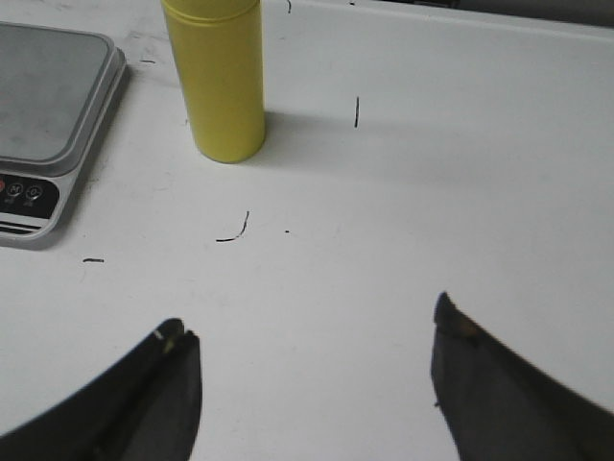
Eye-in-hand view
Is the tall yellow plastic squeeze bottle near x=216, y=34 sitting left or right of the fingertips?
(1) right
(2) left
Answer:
(2)
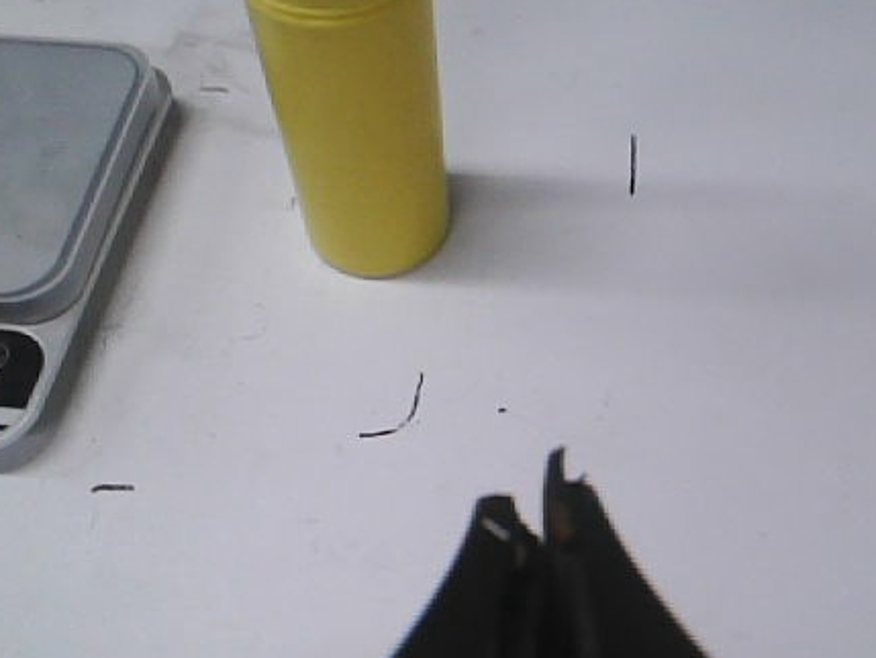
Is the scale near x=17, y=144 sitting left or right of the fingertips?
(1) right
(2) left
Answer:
(2)
